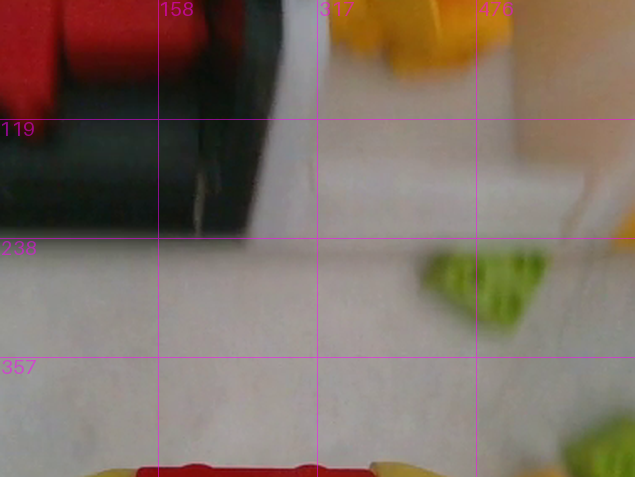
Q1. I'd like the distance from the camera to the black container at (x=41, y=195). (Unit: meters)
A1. 0.172

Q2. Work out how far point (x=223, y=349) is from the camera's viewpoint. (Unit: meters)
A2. 0.221

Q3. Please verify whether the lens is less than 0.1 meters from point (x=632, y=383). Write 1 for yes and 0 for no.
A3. 0

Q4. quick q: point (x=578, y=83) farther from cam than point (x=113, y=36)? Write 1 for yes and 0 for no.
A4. 1

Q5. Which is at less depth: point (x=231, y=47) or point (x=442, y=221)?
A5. point (x=231, y=47)

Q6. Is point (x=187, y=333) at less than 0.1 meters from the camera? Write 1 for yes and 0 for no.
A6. 0

